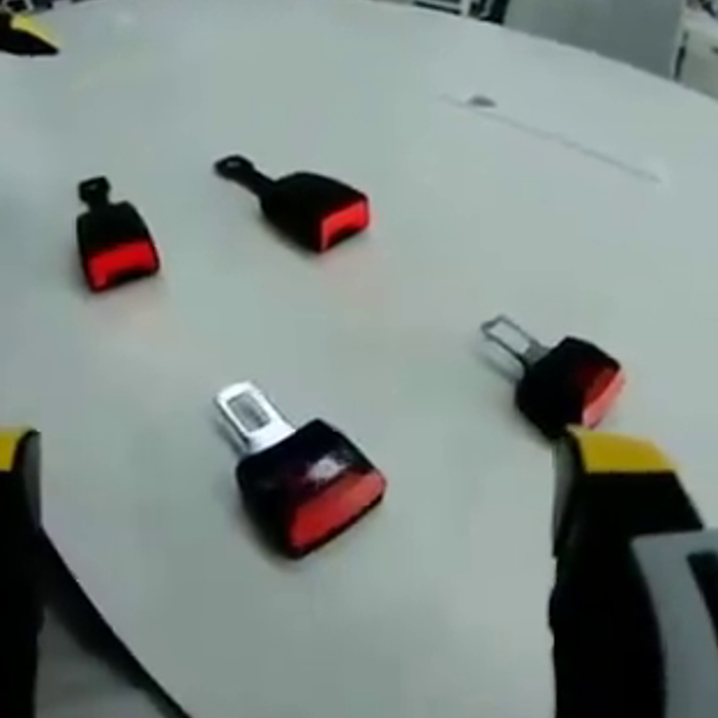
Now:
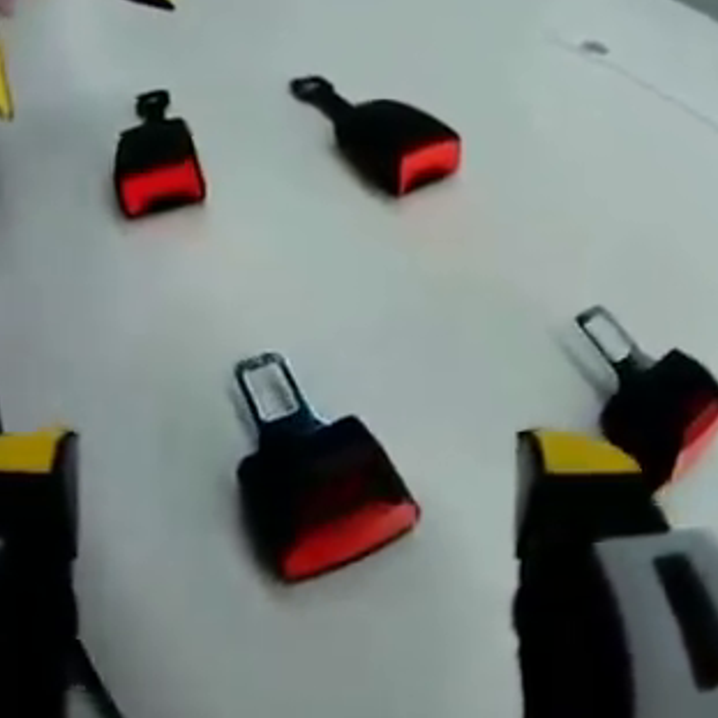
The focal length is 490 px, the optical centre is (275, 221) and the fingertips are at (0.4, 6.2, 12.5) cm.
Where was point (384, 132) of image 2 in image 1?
[304, 200]
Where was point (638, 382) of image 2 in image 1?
[537, 366]
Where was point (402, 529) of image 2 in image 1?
[375, 499]
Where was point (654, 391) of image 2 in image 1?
[551, 370]
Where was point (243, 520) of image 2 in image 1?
[245, 513]
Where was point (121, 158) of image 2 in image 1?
[81, 239]
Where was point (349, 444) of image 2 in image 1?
[320, 440]
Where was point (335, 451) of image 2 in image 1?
[311, 446]
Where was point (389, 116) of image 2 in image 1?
[306, 186]
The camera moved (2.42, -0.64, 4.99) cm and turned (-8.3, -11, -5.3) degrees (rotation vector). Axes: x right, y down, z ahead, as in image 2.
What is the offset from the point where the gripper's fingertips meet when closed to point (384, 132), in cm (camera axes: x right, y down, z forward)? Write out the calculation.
In image 1: (304, 200)
Lens distortion: too large to triangulate
Estimated depth ≈ 27.1 cm
Right of the camera ≈ 6.2 cm
Down from the camera ≈ -5.1 cm
From the fingertips = (right, down, depth) - fingertips = (6.2, -5.1, 27.1) - (0.4, 6.2, 12.5) = (5.8, -11.3, 14.6) cm
Would closing now pinch that exact spot? no
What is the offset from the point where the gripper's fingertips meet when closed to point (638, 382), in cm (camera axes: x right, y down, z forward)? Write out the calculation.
In image 1: (537, 366)
Lens distortion: too large to triangulate
Estimated depth ≈ 14.8 cm
Right of the camera ≈ 14.5 cm
Down from the camera ≈ 6.4 cm
From the fingertips = (right, down, depth) - fingertips = (14.5, 6.4, 14.8) - (0.4, 6.2, 12.5) = (14.1, 0.2, 2.3) cm
Would closing now pinch that exact spot? no
